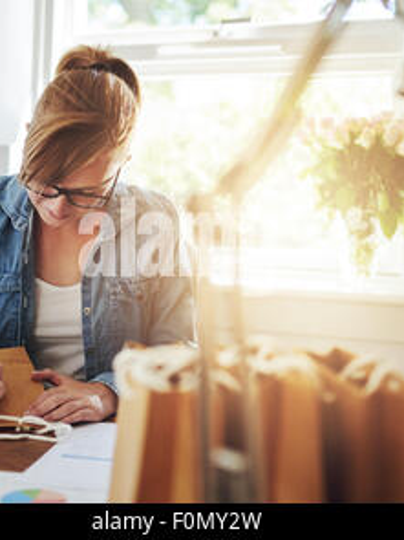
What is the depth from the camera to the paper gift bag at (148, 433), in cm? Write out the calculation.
Edges: (154, 346), (154, 502)
Real size parallel to the image plane ≈ 12.1 cm
Apparent size = 502 - 346 = 156 px
Focal length ≈ 640 px
Distance = focal length * real size / apparent size = 640 * 12.1 / 156 = 49.6 cm
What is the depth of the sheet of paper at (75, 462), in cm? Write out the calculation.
Edges: (23, 473), (110, 472)
Real size parallel to the image plane ≈ 10.6 cm
Apparent size = sqrt((110 - 23)^2 + (473 - 472)^2) = 87 px
Distance = focal length * real size / apparent size = 640 * 10.6 / 87 = 78.0 cm
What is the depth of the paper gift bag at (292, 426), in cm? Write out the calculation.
Edges: (283, 352), (299, 503)
Real size parallel to the image plane ≈ 11.3 cm
Apparent size = sqrt((299 - 283)^2 + (503 - 352)^2) = 152 px
Distance = focal length * real size / apparent size = 640 * 11.3 / 152 = 47.6 cm
